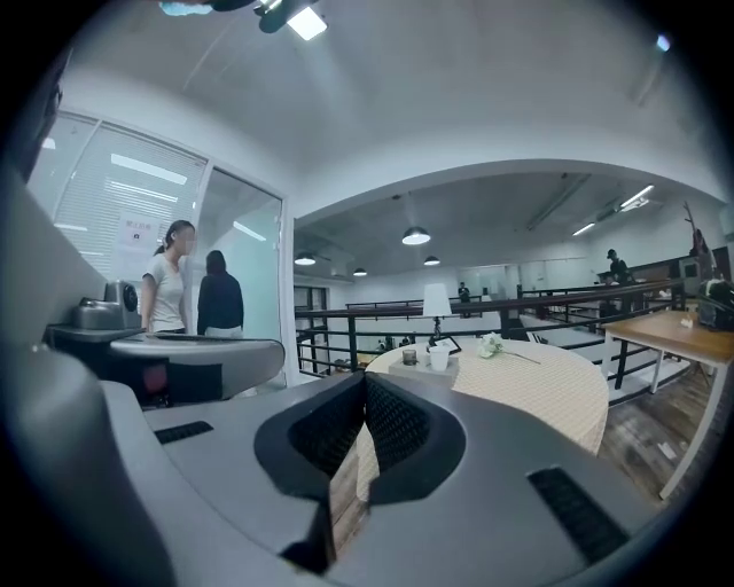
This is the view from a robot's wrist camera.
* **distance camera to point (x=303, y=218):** 6.3 ft
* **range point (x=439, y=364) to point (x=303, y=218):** 6.7 ft
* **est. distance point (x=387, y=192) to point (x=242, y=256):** 5.1 ft
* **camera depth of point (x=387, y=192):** 5.1 ft
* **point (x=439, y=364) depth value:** 1.8 ft
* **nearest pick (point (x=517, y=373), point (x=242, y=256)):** point (x=517, y=373)
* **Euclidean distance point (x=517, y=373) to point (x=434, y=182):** 5.2 ft
